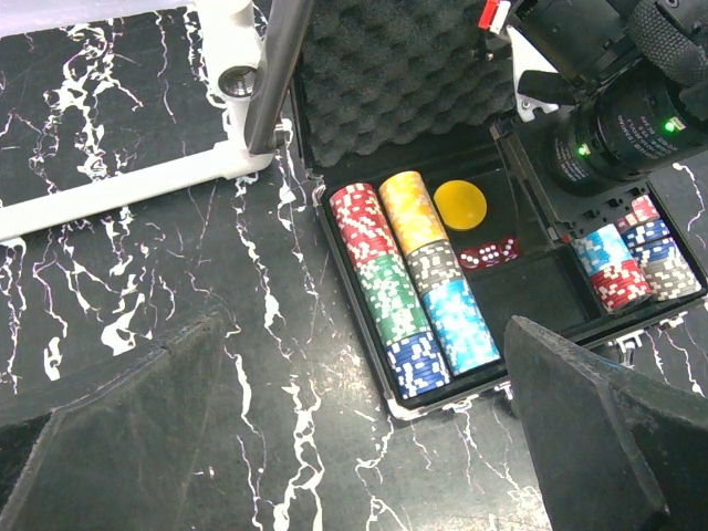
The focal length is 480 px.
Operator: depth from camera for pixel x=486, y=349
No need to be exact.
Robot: Approximately 356 mm.
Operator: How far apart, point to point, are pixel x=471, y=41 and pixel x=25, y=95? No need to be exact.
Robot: Approximately 426 mm.
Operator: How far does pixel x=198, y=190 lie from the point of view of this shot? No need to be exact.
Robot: Approximately 444 mm.
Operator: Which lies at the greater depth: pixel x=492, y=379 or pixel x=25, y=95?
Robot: Pixel x=25, y=95.
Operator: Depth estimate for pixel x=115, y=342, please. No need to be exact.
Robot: Approximately 395 mm.
